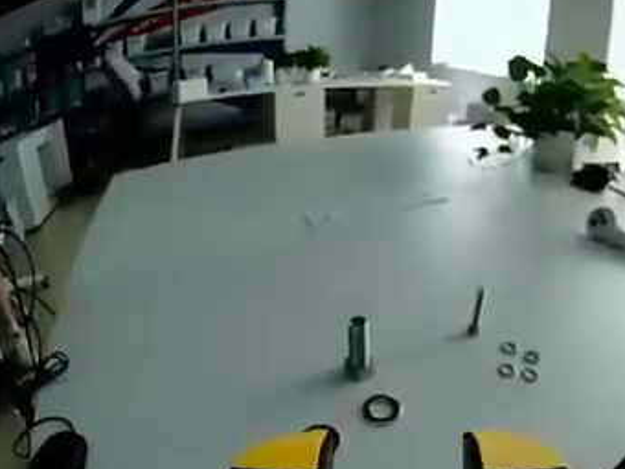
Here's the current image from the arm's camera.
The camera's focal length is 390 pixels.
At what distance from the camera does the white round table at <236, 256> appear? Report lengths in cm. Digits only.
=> 58.9
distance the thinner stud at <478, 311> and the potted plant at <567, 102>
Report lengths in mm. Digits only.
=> 731
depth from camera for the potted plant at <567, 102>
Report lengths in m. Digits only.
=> 0.781
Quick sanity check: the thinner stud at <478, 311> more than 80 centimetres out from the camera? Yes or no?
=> No
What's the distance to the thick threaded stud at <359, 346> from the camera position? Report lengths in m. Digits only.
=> 0.342
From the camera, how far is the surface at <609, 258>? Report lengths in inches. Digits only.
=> 20.2
